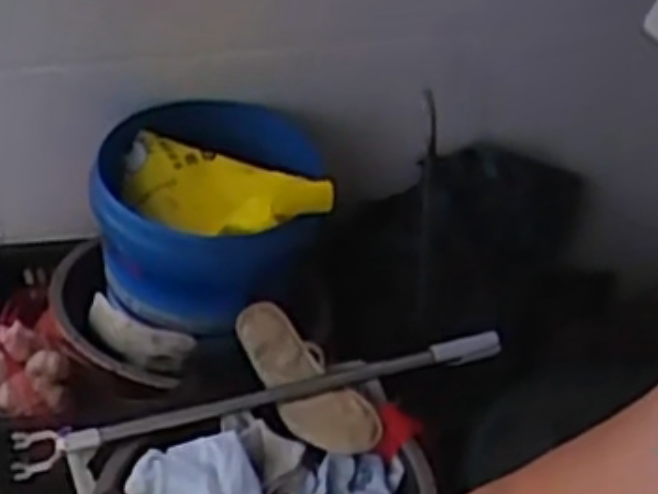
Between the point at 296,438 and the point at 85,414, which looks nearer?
the point at 296,438

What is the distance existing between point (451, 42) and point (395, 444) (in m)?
0.508

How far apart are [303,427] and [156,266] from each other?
0.235m

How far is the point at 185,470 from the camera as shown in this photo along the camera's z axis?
114.3 cm

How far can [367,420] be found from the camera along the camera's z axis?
3.787 feet

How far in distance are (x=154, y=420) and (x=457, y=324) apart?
1.601 ft

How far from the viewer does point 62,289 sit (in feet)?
4.361

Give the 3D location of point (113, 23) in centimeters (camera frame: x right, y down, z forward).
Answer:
(-23.8, -24.6, 122.9)

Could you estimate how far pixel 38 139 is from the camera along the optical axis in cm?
134.9

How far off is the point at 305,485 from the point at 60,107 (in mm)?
523

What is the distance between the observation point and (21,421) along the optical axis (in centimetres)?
125.8

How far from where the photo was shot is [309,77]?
4.442 feet

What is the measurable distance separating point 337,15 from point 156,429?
515 mm

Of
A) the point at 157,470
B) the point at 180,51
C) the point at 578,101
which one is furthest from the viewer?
the point at 578,101

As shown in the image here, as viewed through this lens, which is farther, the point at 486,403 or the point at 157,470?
the point at 486,403

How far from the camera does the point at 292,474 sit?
1173 mm

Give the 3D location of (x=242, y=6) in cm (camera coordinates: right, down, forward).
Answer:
(-9.7, -26.8, 125.5)

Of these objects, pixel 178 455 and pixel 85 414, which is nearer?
pixel 178 455

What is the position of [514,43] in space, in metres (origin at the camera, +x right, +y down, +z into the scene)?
(0.230, -0.252, 1.414)

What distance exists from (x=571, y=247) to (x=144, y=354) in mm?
595

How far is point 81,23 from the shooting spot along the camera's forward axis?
1225mm

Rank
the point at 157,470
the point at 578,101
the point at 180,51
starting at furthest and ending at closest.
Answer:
the point at 578,101 → the point at 180,51 → the point at 157,470

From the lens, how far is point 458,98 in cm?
142.3
